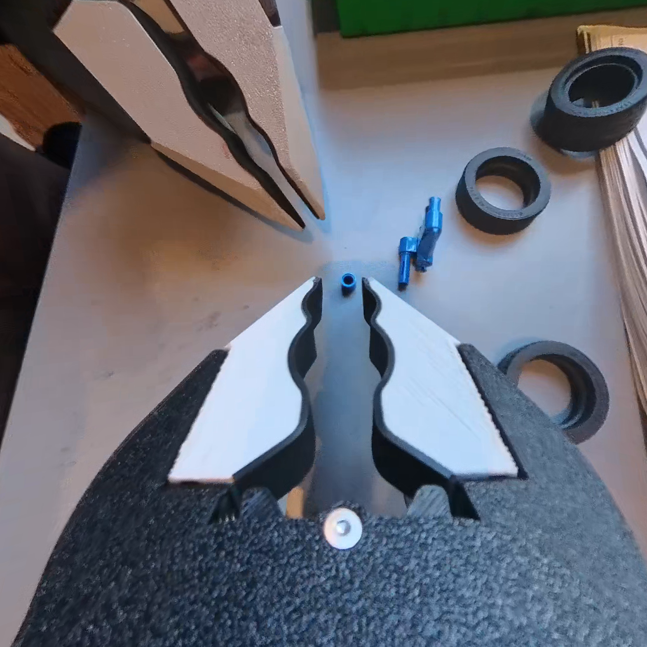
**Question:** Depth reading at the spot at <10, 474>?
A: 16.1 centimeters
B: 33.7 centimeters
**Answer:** A

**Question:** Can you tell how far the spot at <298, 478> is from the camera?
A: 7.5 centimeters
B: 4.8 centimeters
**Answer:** A

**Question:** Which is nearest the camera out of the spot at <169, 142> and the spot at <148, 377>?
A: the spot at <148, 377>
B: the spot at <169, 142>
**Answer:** B

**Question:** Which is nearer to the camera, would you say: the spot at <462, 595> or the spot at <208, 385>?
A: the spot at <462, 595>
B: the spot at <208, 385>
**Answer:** A

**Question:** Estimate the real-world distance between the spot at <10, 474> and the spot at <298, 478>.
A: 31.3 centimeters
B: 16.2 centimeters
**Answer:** B

